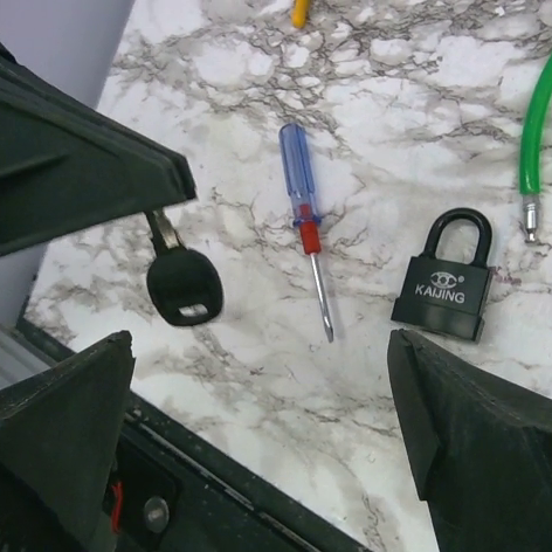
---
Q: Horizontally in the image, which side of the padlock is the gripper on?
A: Left
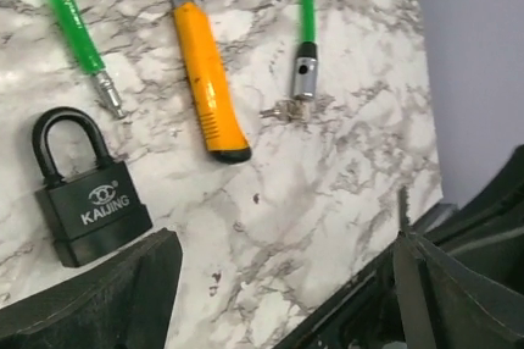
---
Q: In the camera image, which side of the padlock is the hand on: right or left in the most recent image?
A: Right
